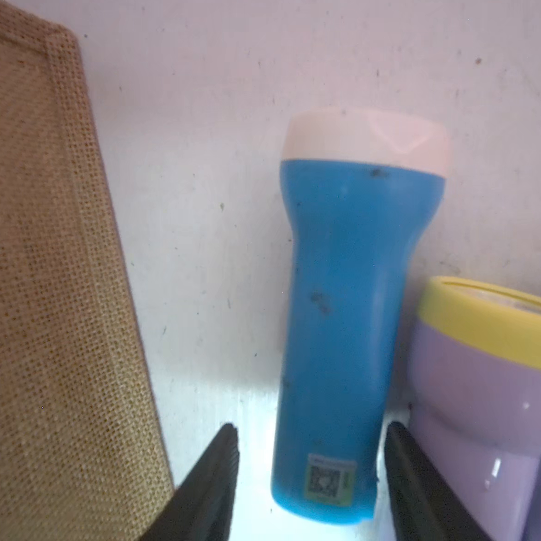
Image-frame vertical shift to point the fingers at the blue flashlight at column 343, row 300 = up
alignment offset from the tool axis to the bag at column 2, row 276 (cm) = 11.4 to the left / 3.4 up
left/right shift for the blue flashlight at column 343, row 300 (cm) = 0.8 to the right
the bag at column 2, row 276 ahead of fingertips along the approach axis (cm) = 3.5
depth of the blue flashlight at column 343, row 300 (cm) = 8.6
